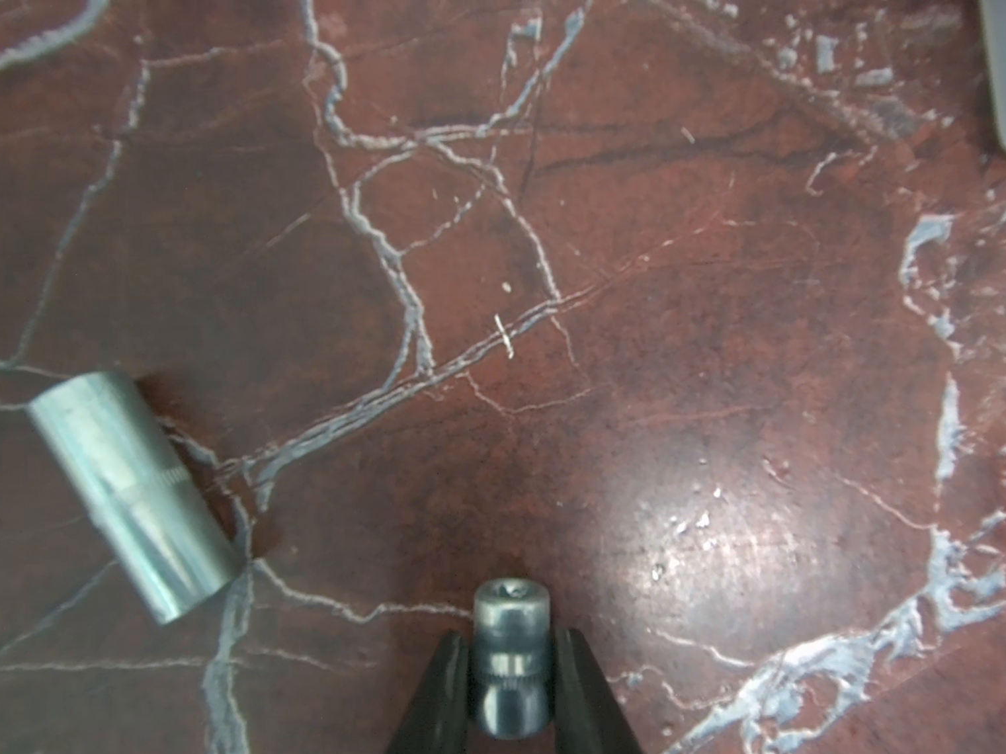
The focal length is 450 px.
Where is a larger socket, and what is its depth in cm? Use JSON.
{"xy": [133, 495], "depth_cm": 8.7}
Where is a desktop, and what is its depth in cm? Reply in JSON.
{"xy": [632, 275], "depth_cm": 9.9}
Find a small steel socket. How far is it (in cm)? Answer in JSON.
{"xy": [509, 661], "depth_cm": 8.6}
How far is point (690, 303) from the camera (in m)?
0.099
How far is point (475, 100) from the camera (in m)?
0.097
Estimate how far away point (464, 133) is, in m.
0.097
